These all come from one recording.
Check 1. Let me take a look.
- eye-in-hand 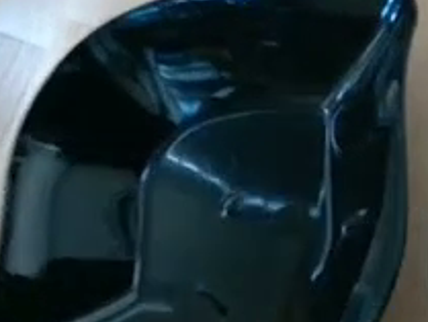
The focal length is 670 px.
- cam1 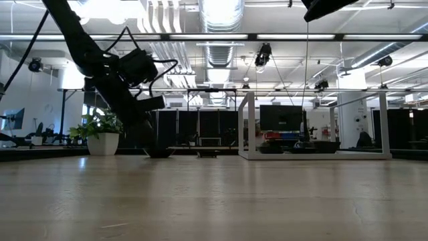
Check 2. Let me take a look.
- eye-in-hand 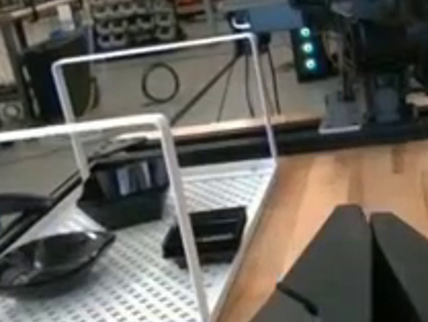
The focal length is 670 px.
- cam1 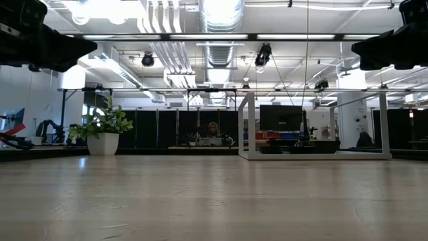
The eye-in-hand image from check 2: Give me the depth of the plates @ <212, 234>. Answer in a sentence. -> It's about 46.4 centimeters away.
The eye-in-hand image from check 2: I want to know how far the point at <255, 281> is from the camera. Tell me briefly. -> Estimated at 42.0 centimeters.
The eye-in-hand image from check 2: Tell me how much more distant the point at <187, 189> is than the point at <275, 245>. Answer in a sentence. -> It's 10.9 centimeters farther away.
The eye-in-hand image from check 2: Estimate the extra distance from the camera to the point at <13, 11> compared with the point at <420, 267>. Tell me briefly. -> Close to 399.8 centimeters.
